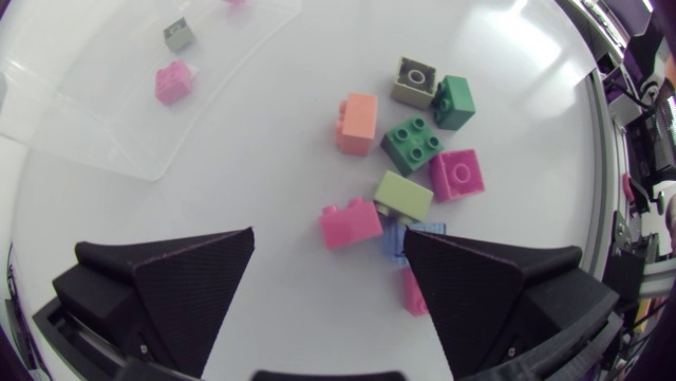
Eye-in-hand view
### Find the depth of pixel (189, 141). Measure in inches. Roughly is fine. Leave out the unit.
7

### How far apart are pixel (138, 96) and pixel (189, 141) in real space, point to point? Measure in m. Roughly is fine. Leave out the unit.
0.11

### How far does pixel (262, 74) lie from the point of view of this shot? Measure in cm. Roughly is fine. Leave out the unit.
19

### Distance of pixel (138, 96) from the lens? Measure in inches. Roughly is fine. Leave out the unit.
8

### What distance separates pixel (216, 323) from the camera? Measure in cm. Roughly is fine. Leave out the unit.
6

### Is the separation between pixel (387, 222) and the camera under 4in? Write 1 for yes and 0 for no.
0

